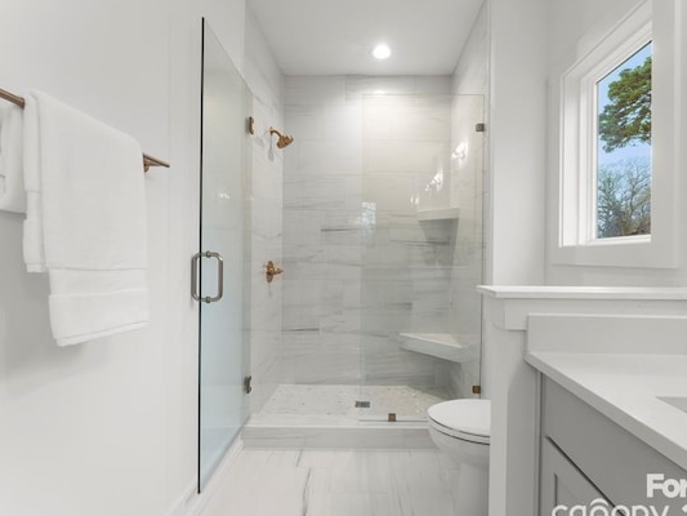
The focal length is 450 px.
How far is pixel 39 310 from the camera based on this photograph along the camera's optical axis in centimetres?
105

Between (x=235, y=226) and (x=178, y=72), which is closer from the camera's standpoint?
(x=178, y=72)

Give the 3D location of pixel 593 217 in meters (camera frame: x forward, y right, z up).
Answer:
(2.14, 1.21, 0.20)

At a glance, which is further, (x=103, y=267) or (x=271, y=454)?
(x=271, y=454)

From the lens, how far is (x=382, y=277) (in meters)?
2.70

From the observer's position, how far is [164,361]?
1.66 meters

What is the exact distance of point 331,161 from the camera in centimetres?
343

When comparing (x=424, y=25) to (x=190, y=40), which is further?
(x=424, y=25)

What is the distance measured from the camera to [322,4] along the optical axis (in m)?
2.65

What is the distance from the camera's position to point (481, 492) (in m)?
1.71

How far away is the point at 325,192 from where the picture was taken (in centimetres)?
329

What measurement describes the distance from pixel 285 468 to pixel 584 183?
2.05 m

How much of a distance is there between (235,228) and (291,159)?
48.0 inches

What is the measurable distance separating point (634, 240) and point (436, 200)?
1147 mm

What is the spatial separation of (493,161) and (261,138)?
1.43m

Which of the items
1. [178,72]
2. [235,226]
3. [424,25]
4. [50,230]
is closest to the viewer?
[50,230]

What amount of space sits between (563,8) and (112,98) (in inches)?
82.8

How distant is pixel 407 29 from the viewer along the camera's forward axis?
2852 millimetres

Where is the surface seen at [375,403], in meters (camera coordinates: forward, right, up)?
(2.63, 0.19, -0.84)

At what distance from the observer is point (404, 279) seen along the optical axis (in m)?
2.68

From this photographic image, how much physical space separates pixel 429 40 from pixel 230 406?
2.56 metres

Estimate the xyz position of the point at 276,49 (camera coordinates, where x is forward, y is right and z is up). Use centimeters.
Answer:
(323, -46, 146)

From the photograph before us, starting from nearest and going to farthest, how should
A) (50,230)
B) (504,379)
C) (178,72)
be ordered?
(50,230), (504,379), (178,72)
